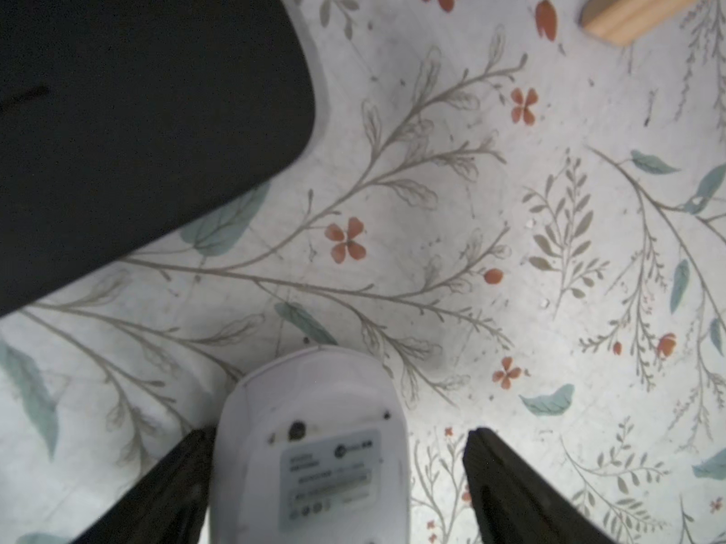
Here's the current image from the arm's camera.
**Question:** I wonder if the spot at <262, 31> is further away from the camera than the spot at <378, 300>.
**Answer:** No

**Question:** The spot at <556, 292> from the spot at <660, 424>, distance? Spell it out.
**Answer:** Ten centimetres

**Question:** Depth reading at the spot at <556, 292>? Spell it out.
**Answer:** Thirteen centimetres

